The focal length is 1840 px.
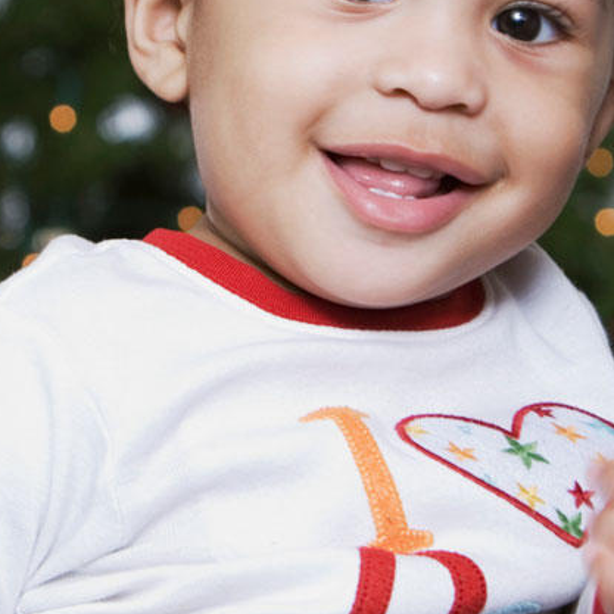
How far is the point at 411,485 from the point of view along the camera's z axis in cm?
119

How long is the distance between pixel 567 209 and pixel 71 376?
190cm

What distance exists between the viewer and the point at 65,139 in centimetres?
285

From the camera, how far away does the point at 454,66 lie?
1221 millimetres

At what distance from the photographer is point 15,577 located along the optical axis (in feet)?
3.72

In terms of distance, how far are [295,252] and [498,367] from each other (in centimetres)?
19

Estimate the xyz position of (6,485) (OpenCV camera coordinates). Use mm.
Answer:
(-176, 104, 1110)

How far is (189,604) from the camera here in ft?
3.75

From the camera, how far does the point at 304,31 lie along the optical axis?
1234 millimetres

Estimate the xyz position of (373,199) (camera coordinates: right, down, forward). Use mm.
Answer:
(45, -73, 1254)

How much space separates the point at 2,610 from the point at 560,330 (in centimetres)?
50

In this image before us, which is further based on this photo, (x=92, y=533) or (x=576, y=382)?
(x=576, y=382)

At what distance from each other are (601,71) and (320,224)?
255 millimetres

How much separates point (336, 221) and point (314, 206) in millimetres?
18

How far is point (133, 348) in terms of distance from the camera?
118 cm

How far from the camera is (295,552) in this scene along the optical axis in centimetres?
114

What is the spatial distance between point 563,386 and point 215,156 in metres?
0.31

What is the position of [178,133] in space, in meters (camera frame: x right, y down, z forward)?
(-0.21, -0.28, 2.98)

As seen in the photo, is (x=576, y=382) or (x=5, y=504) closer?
(x=5, y=504)

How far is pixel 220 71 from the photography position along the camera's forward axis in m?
1.29

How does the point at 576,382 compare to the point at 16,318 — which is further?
the point at 576,382
